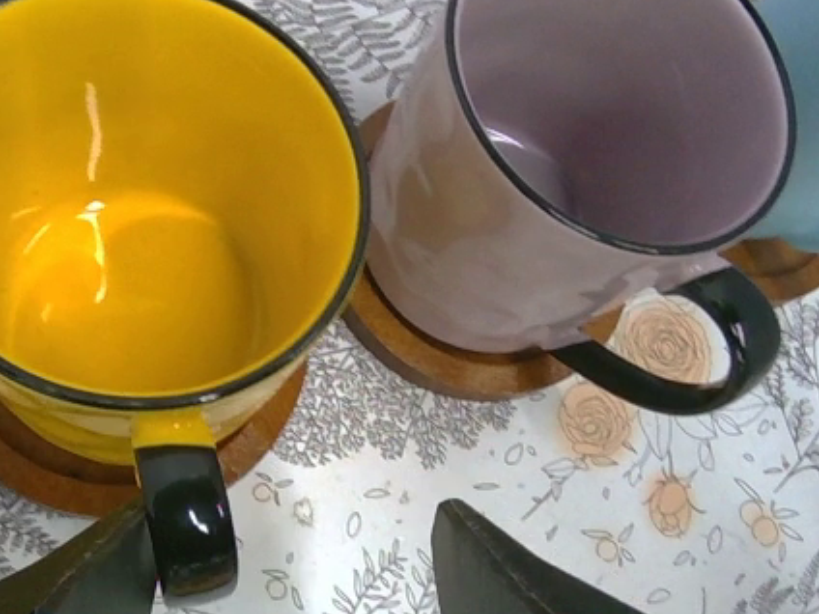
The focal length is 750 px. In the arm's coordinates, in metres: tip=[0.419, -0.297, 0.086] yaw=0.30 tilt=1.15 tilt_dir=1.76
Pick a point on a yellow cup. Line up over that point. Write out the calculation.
Yellow cup: pixel (126, 180)
Going straight down, the gripper lands at: (237, 548)
Error right in the picture ~ -0.038 m
Error up in the picture ~ 0.091 m
Picture right, in the arm's axes = (cos(yaw), sin(yaw)) = (cos(0.30), sin(0.30)) = (0.955, 0.296)
Picture up, in the arm's axes = (-sin(yaw), cos(yaw)) = (-0.296, 0.955)
Move = error right * picture right + error up * picture up = -0.038 * (0.955, 0.296) + 0.091 * (-0.296, 0.955) = (-0.063, 0.076) m
New position = tip + move = (0.419, -0.297) + (-0.063, 0.076) = (0.356, -0.221) m
Length of the move = sqrt((-0.063)**2 + 0.076**2) = 0.099 m
Lined up before moving (within 0.02 m)? 0.099 >= 0.02, so no
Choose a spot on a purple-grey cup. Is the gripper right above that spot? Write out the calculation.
Purple-grey cup: pixel (599, 122)
Going straight down, the gripper lands at: (237, 548)
Error right in the picture ~ 0.101 m
Error up in the picture ~ 0.126 m
Picture right, in the arm's axes = (cos(yaw), sin(yaw)) = (cos(0.30), sin(0.30)) = (0.955, 0.296)
Picture up, in the arm's axes = (-sin(yaw), cos(yaw)) = (-0.296, 0.955)
Move = error right * picture right + error up * picture up = 0.101 * (0.955, 0.296) + 0.126 * (-0.296, 0.955) = (0.059, 0.150) m
New position = tip + move = (0.419, -0.297) + (0.059, 0.150) = (0.478, -0.147) m
Length of the move = sqrt(0.059**2 + 0.150**2) = 0.161 m
Lined up (within 0.02 m)? 0.161 >= 0.02, so no
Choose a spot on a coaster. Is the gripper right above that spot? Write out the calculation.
Coaster: pixel (435, 354)
Going straight down, the gripper lands at: (237, 548)
Error right in the picture ~ 0.058 m
Error up in the picture ~ 0.059 m
Picture right, in the arm's axes = (cos(yaw), sin(yaw)) = (cos(0.30), sin(0.30)) = (0.955, 0.296)
Picture up, in the arm's axes = (-sin(yaw), cos(yaw)) = (-0.296, 0.955)
Move = error right * picture right + error up * picture up = 0.058 * (0.955, 0.296) + 0.059 * (-0.296, 0.955) = (0.038, 0.074) m
New position = tip + move = (0.419, -0.297) + (0.038, 0.074) = (0.457, -0.223) m
Length of the move = sqrt(0.038**2 + 0.074**2) = 0.083 m
Lined up (within 0.02 m)? 0.083 >= 0.02, so no
